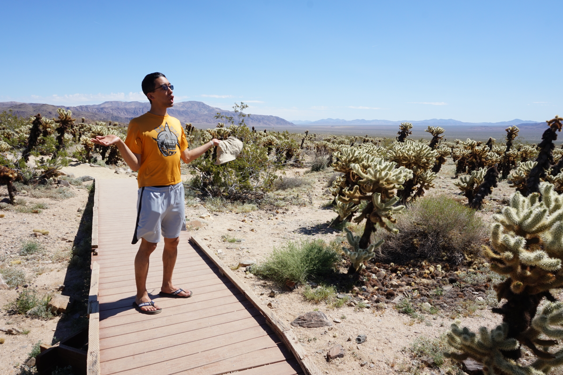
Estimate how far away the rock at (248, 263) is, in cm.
603.9
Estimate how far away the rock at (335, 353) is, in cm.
359.2
